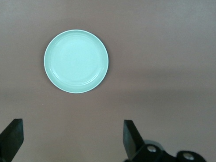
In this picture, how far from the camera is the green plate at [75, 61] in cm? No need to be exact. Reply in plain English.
Approximately 55 centimetres.
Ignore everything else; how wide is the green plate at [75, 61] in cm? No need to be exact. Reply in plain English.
About 20 centimetres, judging by the image.
